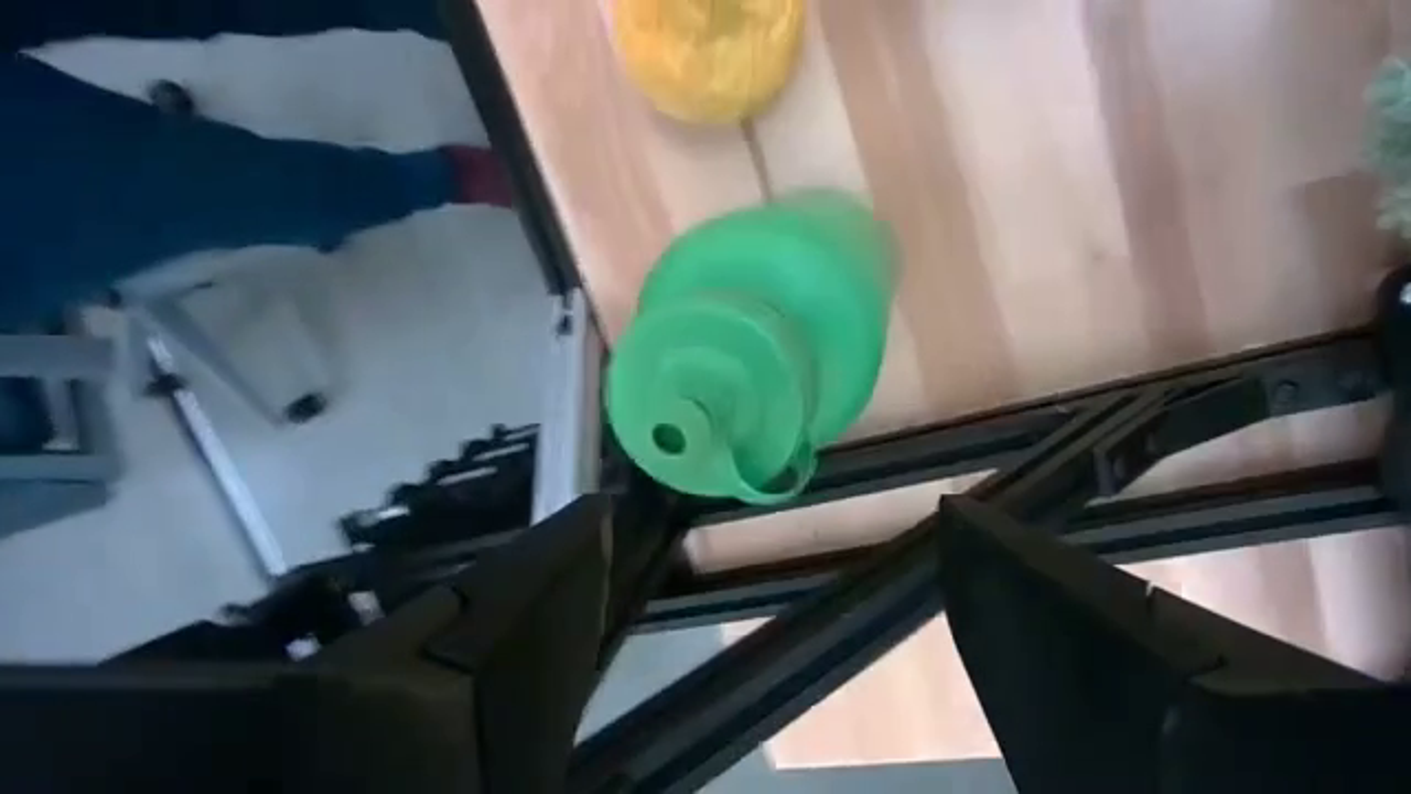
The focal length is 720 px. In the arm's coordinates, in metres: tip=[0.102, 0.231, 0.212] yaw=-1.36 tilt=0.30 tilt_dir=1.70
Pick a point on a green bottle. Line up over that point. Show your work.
Green bottle: at (750, 342)
Spot straight below the gripper: (852, 361)
Offset right in the image ≈ -0.017 m
Offset up in the image ≈ 0.016 m
Image right, in the arm's axes = (cos(yaw), sin(yaw)) = (cos(-1.36), sin(-1.36)) = (0.209, -0.978)
Image up, in the arm's axes = (-sin(yaw), cos(yaw)) = (0.978, 0.209)
Move = offset right × image right + offset up × image up = -0.017 × (0.209, -0.978) + 0.016 × (0.978, 0.209) = (0.012, 0.020) m
New position = tip + move = (0.102, 0.231) + (0.012, 0.020) = (0.114, 0.251) m
Distance to move = √(0.012² + 0.020²) = 0.023 m
Lined up to begin with (within 0.02 m)? 0.023 ≥ 0.02, so no
